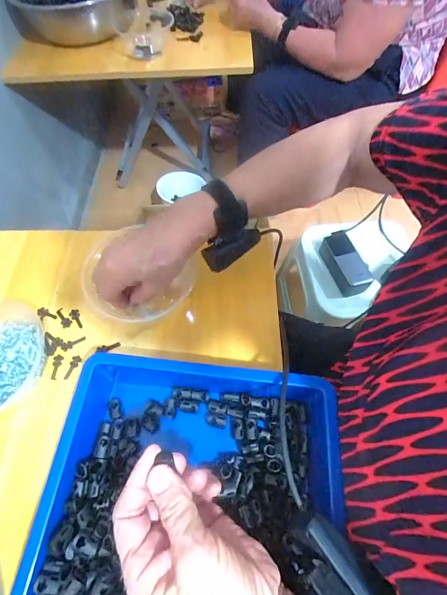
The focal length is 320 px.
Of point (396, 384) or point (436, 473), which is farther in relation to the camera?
point (396, 384)

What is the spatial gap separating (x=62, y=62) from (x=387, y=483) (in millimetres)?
1041

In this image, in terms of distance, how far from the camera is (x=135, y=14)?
0.726 metres

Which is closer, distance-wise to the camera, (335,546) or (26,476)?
(335,546)

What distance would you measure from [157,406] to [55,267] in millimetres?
302

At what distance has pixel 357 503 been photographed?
25.6 cm

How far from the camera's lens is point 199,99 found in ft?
4.615

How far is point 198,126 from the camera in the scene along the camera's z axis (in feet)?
4.679

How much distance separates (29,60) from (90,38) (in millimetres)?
168

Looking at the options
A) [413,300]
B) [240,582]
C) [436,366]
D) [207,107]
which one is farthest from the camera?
[207,107]

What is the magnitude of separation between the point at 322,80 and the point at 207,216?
0.657m

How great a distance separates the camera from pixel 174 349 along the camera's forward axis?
1.262 ft

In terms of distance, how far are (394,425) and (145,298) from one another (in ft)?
0.897

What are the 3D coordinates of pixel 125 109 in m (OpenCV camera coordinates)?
(-0.375, -0.722, 1.161)

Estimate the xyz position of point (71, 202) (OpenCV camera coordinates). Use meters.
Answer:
(-0.523, -0.327, 1.044)

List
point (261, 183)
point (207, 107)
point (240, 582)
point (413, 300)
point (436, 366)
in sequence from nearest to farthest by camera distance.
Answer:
point (240, 582) < point (436, 366) < point (413, 300) < point (261, 183) < point (207, 107)

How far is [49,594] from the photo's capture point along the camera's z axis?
243 millimetres

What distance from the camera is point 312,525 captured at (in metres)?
0.223

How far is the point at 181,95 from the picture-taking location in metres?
1.345

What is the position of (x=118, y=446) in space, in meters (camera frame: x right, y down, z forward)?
(-0.108, 0.152, 0.325)

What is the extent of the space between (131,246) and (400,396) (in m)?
0.260

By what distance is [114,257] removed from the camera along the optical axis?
309mm

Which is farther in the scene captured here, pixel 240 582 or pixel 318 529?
pixel 318 529
